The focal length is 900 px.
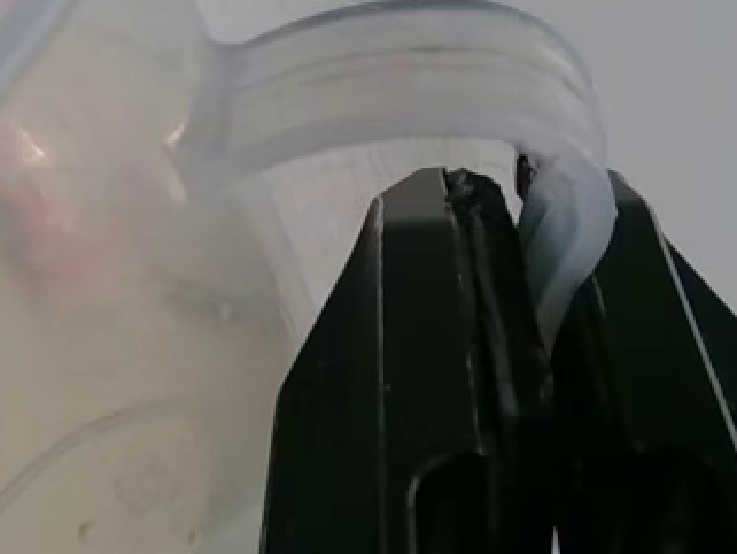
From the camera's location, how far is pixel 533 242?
0.230 ft

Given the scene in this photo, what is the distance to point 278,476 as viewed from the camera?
0.222ft

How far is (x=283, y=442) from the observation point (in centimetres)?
6.7

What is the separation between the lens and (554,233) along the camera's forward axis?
0.07m

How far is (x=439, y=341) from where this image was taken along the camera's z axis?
0.07 meters

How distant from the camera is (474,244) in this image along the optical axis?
2.78 inches
